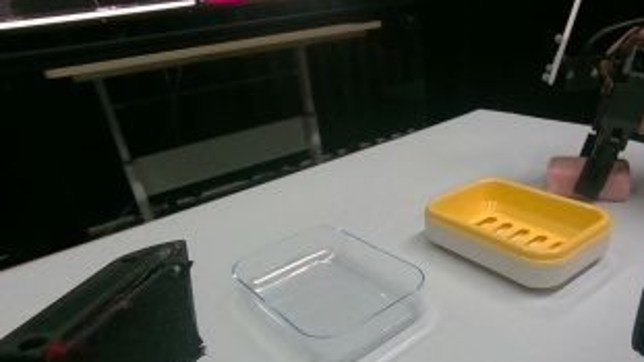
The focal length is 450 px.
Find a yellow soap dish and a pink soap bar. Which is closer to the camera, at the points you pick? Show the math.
Yellow soap dish: at (529, 232), depth ≈ 37.4 cm
Pink soap bar: at (566, 166), depth ≈ 44.1 cm
Depths: 37.4 < 44.1
Answer: yellow soap dish
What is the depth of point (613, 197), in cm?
42.8
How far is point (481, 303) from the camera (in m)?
0.316
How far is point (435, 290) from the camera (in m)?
0.335
